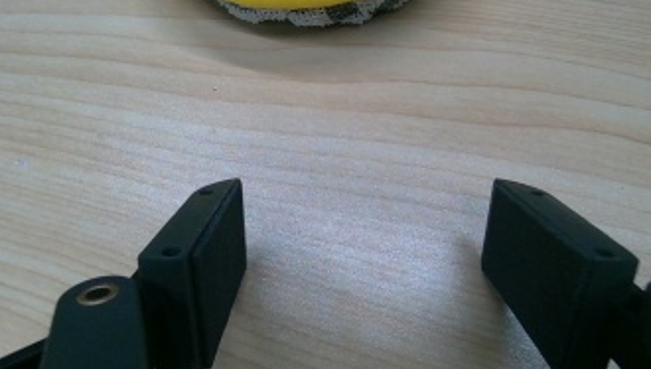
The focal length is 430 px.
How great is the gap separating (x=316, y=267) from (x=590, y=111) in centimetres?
9.7

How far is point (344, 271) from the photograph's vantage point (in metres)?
0.11

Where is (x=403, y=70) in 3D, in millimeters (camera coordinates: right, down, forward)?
(25, -37, 140)

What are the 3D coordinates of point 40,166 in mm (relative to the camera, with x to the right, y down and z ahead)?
(-82, -5, 124)

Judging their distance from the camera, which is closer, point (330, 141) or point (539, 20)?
point (330, 141)

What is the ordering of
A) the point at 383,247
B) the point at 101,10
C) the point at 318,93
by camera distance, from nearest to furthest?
the point at 383,247
the point at 318,93
the point at 101,10

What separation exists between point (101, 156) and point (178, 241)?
7.3 cm

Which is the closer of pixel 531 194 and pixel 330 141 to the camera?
pixel 531 194

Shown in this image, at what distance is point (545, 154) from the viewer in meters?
0.12

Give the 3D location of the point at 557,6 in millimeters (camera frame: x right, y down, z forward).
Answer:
(84, -64, 154)

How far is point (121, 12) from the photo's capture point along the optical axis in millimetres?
156

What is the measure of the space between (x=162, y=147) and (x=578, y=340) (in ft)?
0.37

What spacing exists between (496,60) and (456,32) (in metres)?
0.02

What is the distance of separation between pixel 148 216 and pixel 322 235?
4.7 cm

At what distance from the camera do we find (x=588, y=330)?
0.07m

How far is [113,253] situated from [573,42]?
158mm

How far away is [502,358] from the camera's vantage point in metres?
0.10

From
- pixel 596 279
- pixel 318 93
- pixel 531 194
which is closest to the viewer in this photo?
pixel 596 279

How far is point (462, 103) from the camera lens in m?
0.13

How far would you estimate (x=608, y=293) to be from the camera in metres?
0.06

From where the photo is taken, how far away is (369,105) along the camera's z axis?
0.436ft

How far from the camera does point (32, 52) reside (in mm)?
147

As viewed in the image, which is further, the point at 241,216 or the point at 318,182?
the point at 318,182
